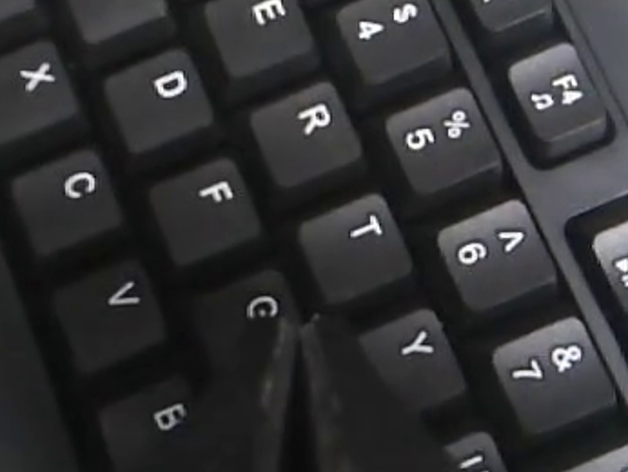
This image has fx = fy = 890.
Operator: If I want the fingers aimed exactly at the keyboard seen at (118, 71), how do I shift them without going forward? Round it.
Robot: Left: 0.03 metres, up: 0.04 metres
Operator: I need the approach-axis distance from the fingertips to the keyboard. Round it.
Robot: Around 0.04 metres
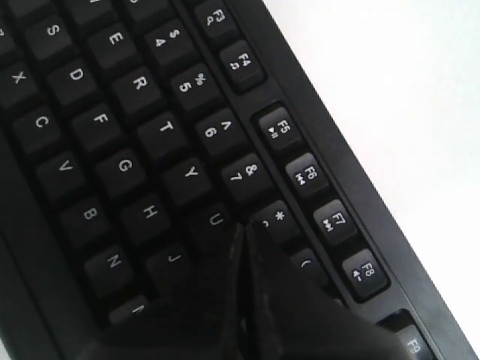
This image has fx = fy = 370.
Operator: If I want the fingers aimed exactly at the keyboard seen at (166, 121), how do I shift them without going forward? Round it.
Robot: Left: 0.03 metres, up: 0.04 metres
Operator: I need the approach-axis distance from the fingertips to the keyboard. Round it.
Robot: Around 0.03 metres
